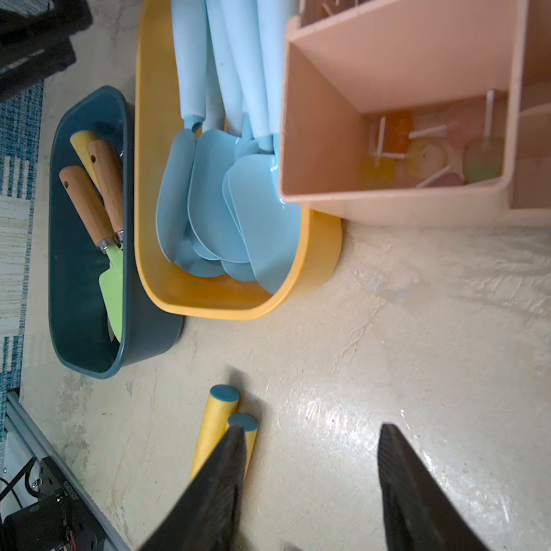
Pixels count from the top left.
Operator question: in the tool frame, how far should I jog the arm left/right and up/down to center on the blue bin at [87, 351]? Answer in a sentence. The alignment correction needed for the blue bin at [87, 351] in gripper coordinates is 9.8 in to the left and 5.4 in down.
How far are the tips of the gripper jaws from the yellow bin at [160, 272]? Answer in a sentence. I'd put it at 7.8 in.
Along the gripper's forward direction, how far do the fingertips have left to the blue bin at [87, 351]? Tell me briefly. 8.1 in from the fingertips.
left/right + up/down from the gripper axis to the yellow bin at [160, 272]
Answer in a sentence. The gripper should go 4.7 in to the left and 0.9 in down.
